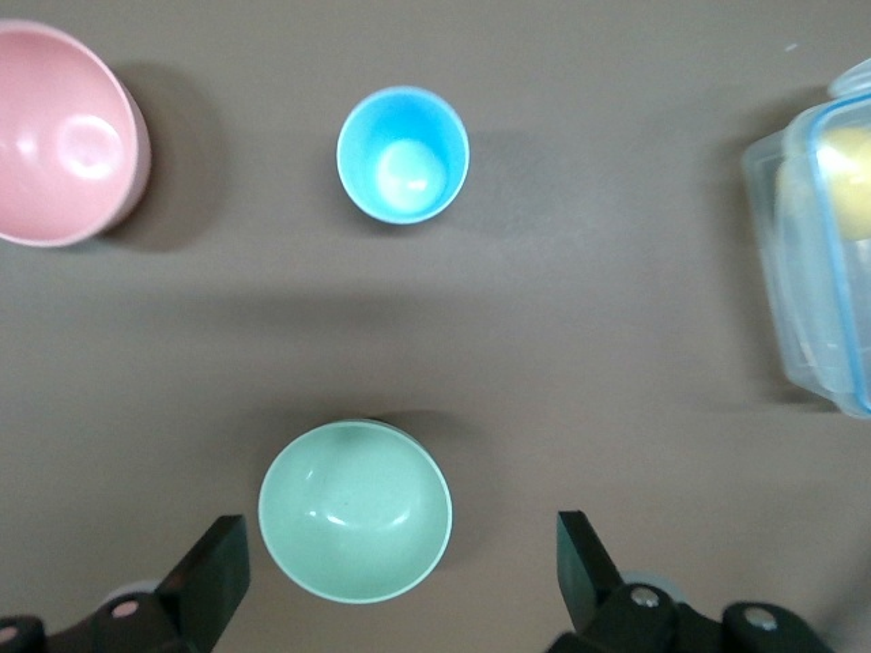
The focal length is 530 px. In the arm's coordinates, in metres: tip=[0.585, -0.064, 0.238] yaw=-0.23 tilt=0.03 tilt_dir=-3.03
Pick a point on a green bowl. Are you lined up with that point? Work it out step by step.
Green bowl: pixel (355, 497)
Spot straight below the gripper: (429, 367)
Error right in the image ≈ -0.059 m
Error up in the image ≈ -0.101 m
Image right, in the arm's axes = (cos(yaw), sin(yaw)) = (cos(-0.23), sin(-0.23)) = (0.974, -0.228)
Image up, in the arm's axes = (-sin(yaw), cos(yaw)) = (0.228, 0.974)
Move = error right × image right + error up × image up = -0.059 × (0.974, -0.228) + (-0.101) × (0.228, 0.974) = (-0.080, -0.085) m
New position = tip + move = (0.585, -0.064) + (-0.080, -0.085) = (0.505, -0.149) m
Distance to move = √((-0.080)² + (-0.085)²) = 0.117 m
Lined up (within 0.02 m)? 0.117 ≥ 0.02, so no
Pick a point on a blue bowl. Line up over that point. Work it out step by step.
Blue bowl: pixel (403, 142)
Spot straight below the gripper: (429, 367)
Error right in the image ≈ -0.015 m
Error up in the image ≈ 0.166 m
Image right, in the arm's axes = (cos(yaw), sin(yaw)) = (cos(-0.23), sin(-0.23)) = (0.974, -0.228)
Image up, in the arm's axes = (-sin(yaw), cos(yaw)) = (0.228, 0.974)
Move = error right × image right + error up × image up = -0.015 × (0.974, -0.228) + 0.166 × (0.228, 0.974) = (0.023, 0.165) m
New position = tip + move = (0.585, -0.064) + (0.023, 0.165) = (0.608, 0.101) m
Distance to move = √(0.023² + 0.165²) = 0.167 m
Already lined up (within 0.02 m)? 0.167 ≥ 0.02, so no
